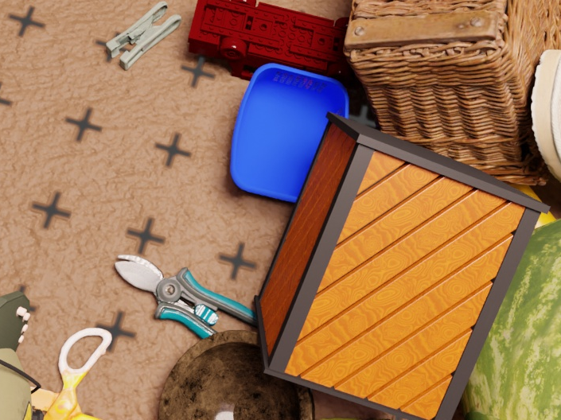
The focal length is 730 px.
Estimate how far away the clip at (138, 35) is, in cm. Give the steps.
Opposite edges: (109, 55), (167, 5)
True size: about 7.3 cm
Size in pixels = sqrt((167 - 109)^2 + (55 - 5)^2) = 77 px
Distance = focal length * true size / size in pixels = 730 * 7.3 / 77 = 69.2 cm
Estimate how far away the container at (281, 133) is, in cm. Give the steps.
Opposite edges: (304, 70), (268, 197)
True size: about 11.8 cm
Size in pixels = sqrt((304 - 268)^2 + (197 - 70)^2) = 132 px
Distance = focal length * true size / size in pixels = 730 * 11.8 / 132 = 65.3 cm
